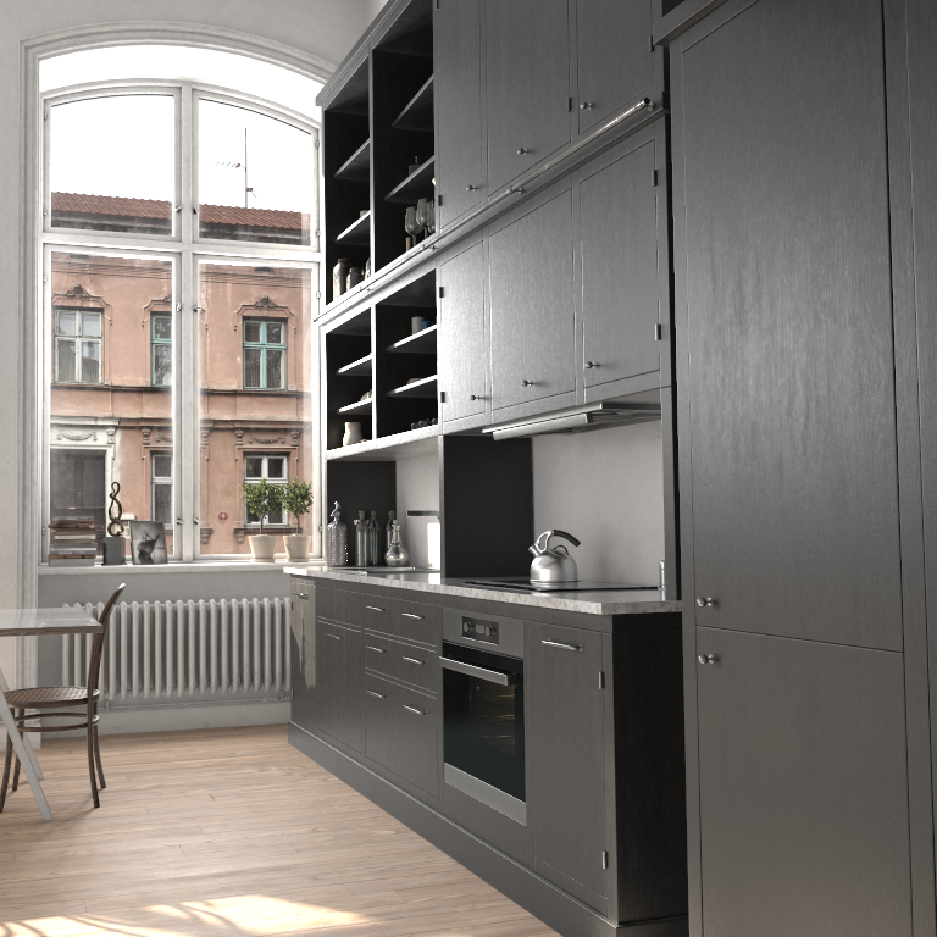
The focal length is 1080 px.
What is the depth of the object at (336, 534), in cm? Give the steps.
Opposite edges: (337, 501), (336, 567)
True size: about 35.3 cm
Size in the image = sqrt((337 - 336)^2 + (567 - 501)^2) = 66 px
Depth = focal length * true size / size in the image = 1080 * 35.3 / 66 = 577.6 cm
